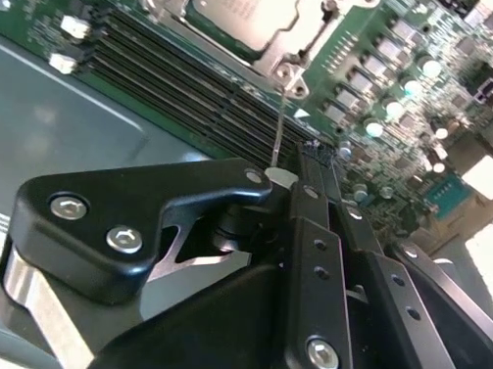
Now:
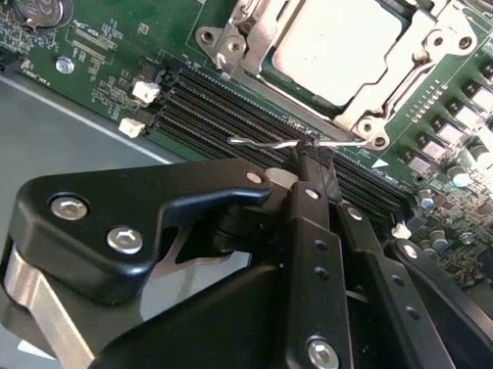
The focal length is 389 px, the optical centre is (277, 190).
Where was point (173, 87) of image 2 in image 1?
[104, 27]
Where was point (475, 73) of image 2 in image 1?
[382, 27]
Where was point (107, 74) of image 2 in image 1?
[42, 14]
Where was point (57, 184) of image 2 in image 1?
on the gripper
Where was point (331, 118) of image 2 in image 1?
[251, 64]
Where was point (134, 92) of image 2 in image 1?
[63, 26]
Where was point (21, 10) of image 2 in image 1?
out of view
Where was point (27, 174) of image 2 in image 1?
out of view
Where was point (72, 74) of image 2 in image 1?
[7, 12]
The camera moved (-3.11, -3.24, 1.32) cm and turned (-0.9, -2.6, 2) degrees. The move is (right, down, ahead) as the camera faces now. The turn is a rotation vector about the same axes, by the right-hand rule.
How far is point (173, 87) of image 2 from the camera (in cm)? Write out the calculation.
Match in image 1: (104, 27)
Lens distortion: small
Corrected for the turn = (104, 27) rotated by (0.9, 2.6, -2) degrees = (118, 29)
Disparity in y = 29 - 87 = -58 px
Pixels from centre = 29 - 190 = -161 px
Depth = (focal length * move down - pixels from centre * move ahead) / disparity = (389 * (-3.24) - (-161) * 1.32) / (-58) = (-1260.36 - (-212.52)) / (-58) = -1047.84 / (-58) = 18.1 cm
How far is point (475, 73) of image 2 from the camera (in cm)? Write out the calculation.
Match in image 1: (382, 27)
Lens distortion: small
Corrected for the turn = (382, 27) rotated by (0.9, 2.6, -2) degrees = (396, 14)
Disparity in x = 396 - 475 = -79 px
Pixels from centre = 396 - 277 = 119 px
Depth = (focal length * move right - pixels from centre * move ahead) / disparity = (389 * (-3.11) - 119 * 1.32) / (-79) = (-1209.79 - 157.08) / (-79) = -1366.87 / (-79) = 17.3 cm
